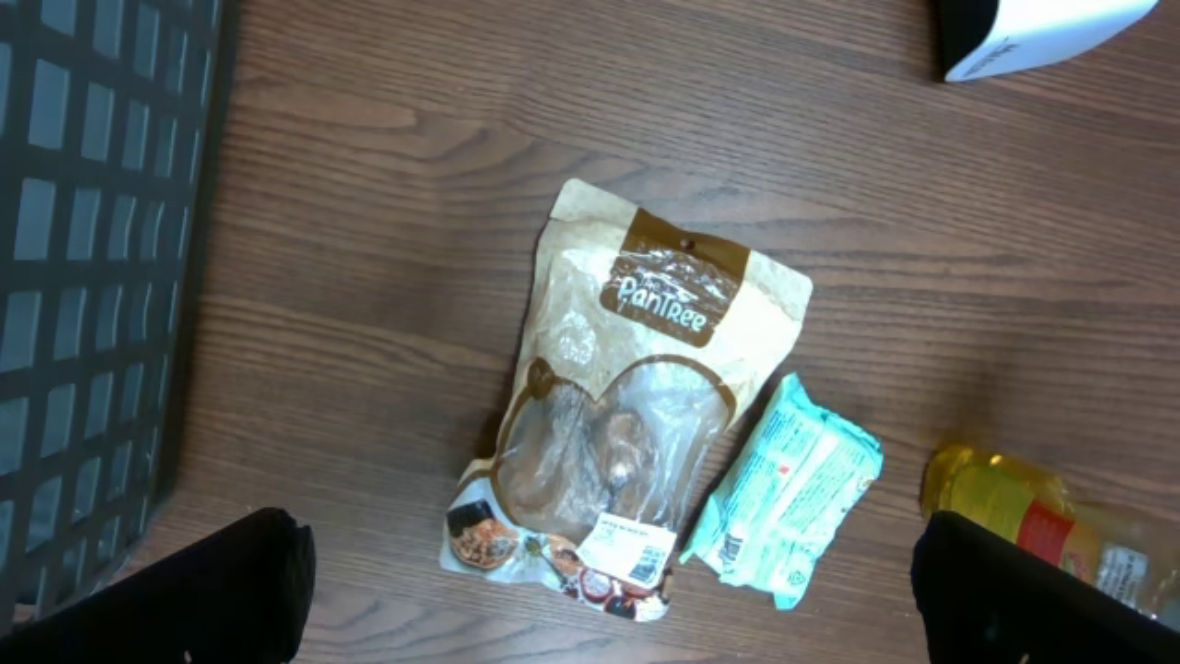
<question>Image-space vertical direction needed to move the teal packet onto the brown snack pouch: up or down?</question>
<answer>Up.</answer>
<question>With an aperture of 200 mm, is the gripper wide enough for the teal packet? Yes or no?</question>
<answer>Yes.</answer>
